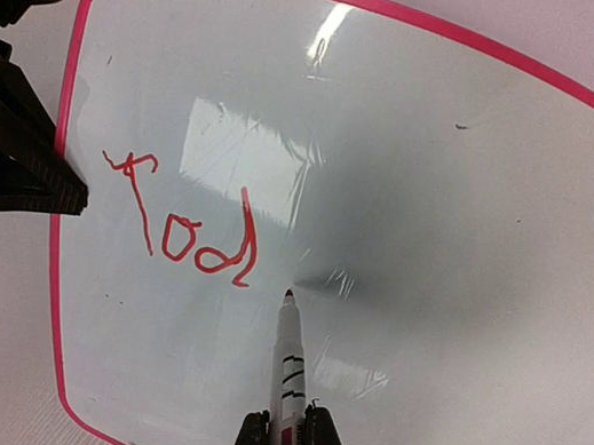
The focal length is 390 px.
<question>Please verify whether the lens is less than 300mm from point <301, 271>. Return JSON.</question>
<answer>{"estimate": true}</answer>
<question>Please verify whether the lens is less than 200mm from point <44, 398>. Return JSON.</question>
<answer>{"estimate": false}</answer>
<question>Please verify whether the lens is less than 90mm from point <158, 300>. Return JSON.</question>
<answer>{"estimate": false}</answer>
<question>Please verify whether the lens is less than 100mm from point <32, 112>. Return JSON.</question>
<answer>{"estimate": false}</answer>
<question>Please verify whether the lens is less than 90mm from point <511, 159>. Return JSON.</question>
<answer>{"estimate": false}</answer>
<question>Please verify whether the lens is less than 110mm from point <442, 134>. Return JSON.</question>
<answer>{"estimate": false}</answer>
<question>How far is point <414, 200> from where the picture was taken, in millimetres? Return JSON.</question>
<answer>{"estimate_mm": 156}</answer>
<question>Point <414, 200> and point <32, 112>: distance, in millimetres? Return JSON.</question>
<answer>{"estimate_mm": 183}</answer>
